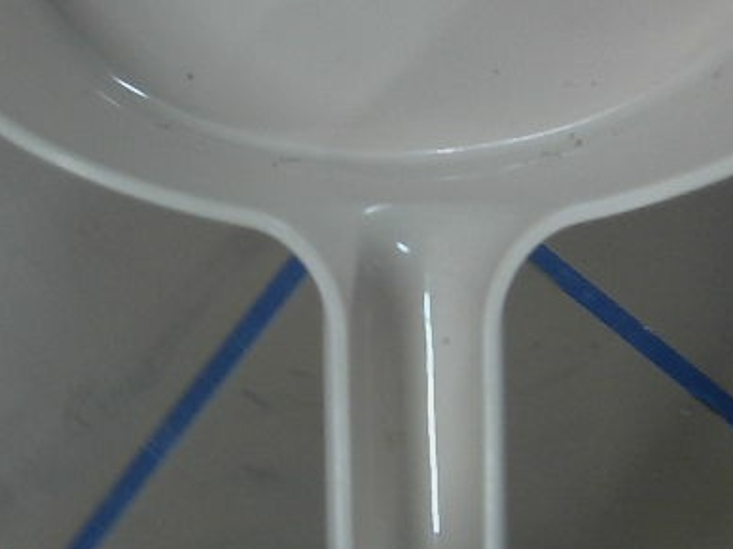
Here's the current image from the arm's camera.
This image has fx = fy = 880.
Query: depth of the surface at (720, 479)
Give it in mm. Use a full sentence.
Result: The image puts the surface at (720, 479) at a depth of 374mm.
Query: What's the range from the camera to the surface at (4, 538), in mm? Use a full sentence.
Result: The camera sees the surface at (4, 538) at a depth of 350mm.
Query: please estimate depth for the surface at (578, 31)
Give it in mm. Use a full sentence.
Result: Relative to the camera, the surface at (578, 31) sits at a depth of 202mm.
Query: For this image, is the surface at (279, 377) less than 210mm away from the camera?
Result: nope
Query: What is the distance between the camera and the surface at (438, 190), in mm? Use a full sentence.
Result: Along the camera's viewing axis, the surface at (438, 190) is 172mm out.
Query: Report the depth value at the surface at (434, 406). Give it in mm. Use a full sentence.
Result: The image puts the surface at (434, 406) at a depth of 148mm.
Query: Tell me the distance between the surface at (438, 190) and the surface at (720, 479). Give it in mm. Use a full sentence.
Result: The actual distance between the surface at (438, 190) and the surface at (720, 479) is close to 265mm.
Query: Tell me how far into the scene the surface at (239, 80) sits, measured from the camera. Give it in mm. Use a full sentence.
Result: Seen from the camera, the surface at (239, 80) lies at a depth of 203mm.
